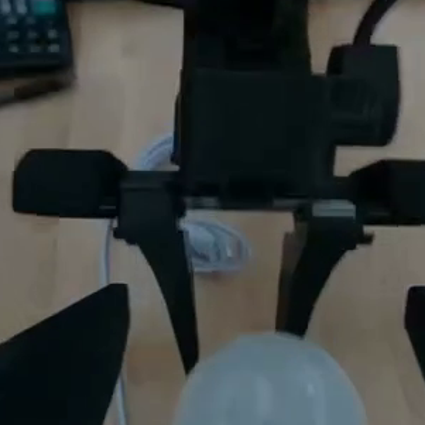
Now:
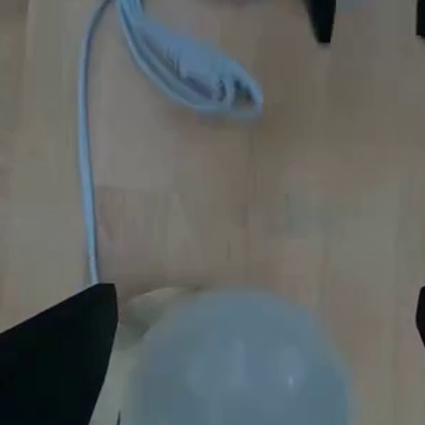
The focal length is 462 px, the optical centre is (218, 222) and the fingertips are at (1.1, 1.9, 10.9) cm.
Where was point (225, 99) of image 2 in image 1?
[220, 259]
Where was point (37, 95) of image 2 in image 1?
[67, 278]
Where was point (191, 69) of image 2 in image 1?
[196, 241]
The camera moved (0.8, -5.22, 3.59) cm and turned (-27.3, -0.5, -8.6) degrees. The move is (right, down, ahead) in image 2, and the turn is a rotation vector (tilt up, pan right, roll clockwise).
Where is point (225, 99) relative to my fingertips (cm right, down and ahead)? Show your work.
Match in image 1: (220, 259)
Lens distortion: small
Corrected for the turn = (220, 259) rotated by (27.3, 0.5, 8.6) degrees = (236, 30)
Disparity in y = 30 - 99 = -69 px
Pixels from centre = 30 - 222 = -192 px
Depth = (focal length · move down - pixels from centre · move ahead) / disparity = (462 · (-5.22) - (-192) · 3.59) / (-69) = (-2411.64 - (-689.28)) / (-69) = -1722.36 / (-69) = 25.0 cm
Right of the camera = (x - centre x) · depth / focal length = (225 - 218) · 25.0 / 462 = 0.4 cm
Down from the camera = (y - centre y) · depth / focal length = (99 - 222) · 25.0 / 462 = -6.7 cm
Offset = (right, down, depth) - fingertips = (0.4, -6.7, 25.0) - (1.1, 1.9, 10.9) = (-0.7, -8.6, 14.1) cm
Would closing now pinch that exact spot? no
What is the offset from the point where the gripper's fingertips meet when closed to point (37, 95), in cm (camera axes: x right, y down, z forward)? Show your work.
Match in image 1: (67, 278)
Lens distortion: small
Corrected for the turn = (67, 278) rotated by (27.3, 0.5, 8.6) degrees = (71, 26)
Disparity in y = 26 - 95 = -69 px
Pixels from centre = 26 - 222 = -196 px
Depth = (focal length · move down - pixels from centre · move ahead) / disparity = (462 · (-5.22) - (-196) · 3.59) / (-69) = (-2411.64 - (-703.64)) / (-69) = -1708 / (-69) = 24.8 cm
Right of the camera = (x - centre x) · depth / focal length = (37 - 218) · 24.8 / 462 = -9.7 cm
Down from the camera = (y - centre y) · depth / focal length = (95 - 222) · 24.8 / 462 = -6.8 cm
Offset = (right, down, depth) - fingertips = (-9.7, -6.8, 24.8) - (1.1, 1.9, 10.9) = (-10.8, -8.7, 13.9) cm
Would closing now pinch that exact spot? no
